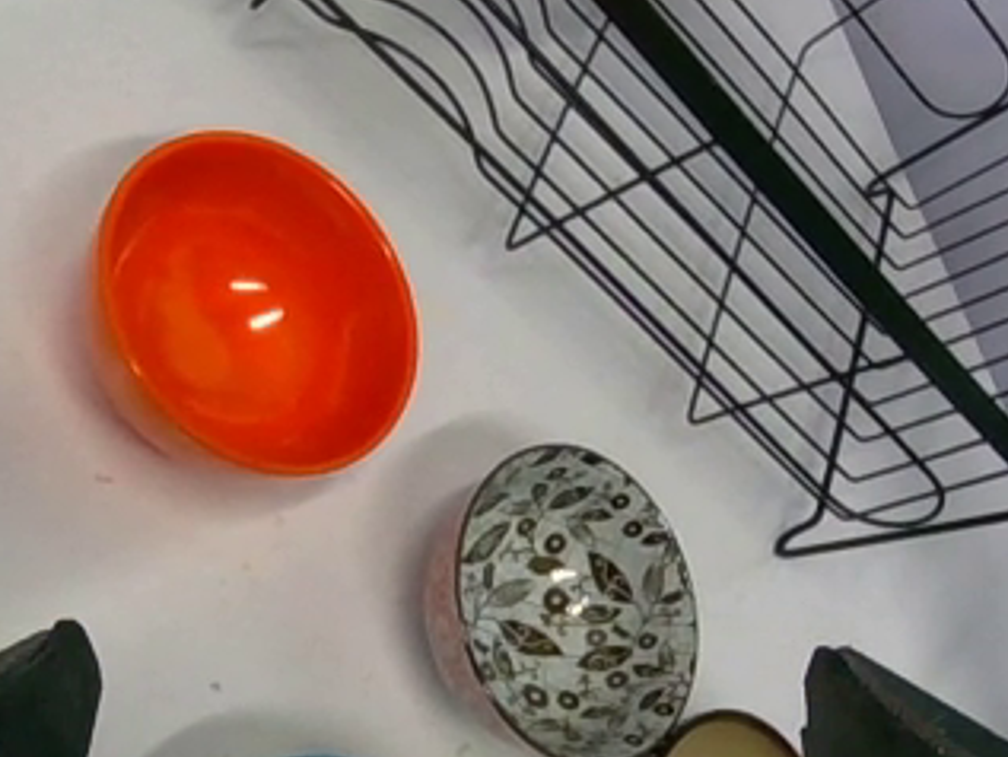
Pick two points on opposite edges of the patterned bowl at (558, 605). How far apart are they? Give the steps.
True span ≈ 10.7 cm
Edge pixels: (459, 523), (688, 695)
Apparent span = √((688 − 459)² + (695 − 523)²) = 286 px
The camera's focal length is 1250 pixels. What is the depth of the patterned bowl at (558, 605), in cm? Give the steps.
Depth = focal length × true span ÷ apparent span = 1250 × 10.7 ÷ 286 = 46.8 cm
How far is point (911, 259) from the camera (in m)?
0.776
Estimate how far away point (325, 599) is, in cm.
43.9
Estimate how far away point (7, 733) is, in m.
0.124
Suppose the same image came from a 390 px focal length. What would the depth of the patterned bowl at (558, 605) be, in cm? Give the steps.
Depth = focal length × true span ÷ apparent span = 390 × 10.7 ÷ 286 = 14.6 cm
